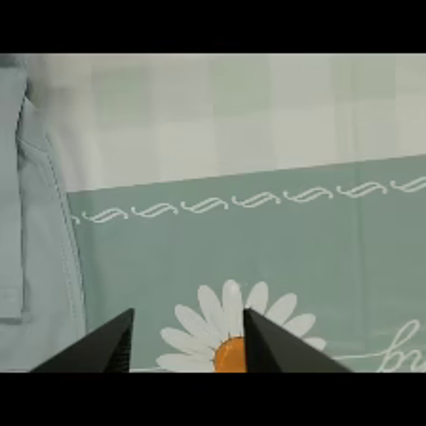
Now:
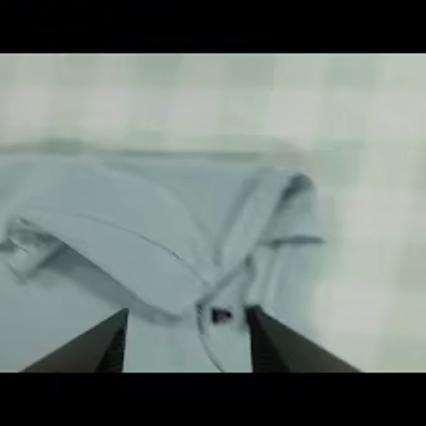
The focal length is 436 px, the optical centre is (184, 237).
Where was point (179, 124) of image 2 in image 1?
out of view
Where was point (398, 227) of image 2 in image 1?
out of view
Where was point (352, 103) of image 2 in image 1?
out of view
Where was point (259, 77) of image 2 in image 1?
out of view
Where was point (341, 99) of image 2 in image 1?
out of view
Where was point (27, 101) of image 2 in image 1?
out of view
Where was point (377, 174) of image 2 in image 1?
out of view
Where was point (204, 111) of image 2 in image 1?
out of view
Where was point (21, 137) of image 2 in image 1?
out of view
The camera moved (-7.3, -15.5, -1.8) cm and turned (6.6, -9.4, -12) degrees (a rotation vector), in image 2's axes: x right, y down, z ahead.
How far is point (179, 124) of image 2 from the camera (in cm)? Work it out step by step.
Match in image 1: out of view, so can't triangulate
Estimated depth ≈ 36.3 cm
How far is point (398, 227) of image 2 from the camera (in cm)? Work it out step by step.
Match in image 1: out of view, so can't triangulate
Estimated depth ≈ 32.0 cm
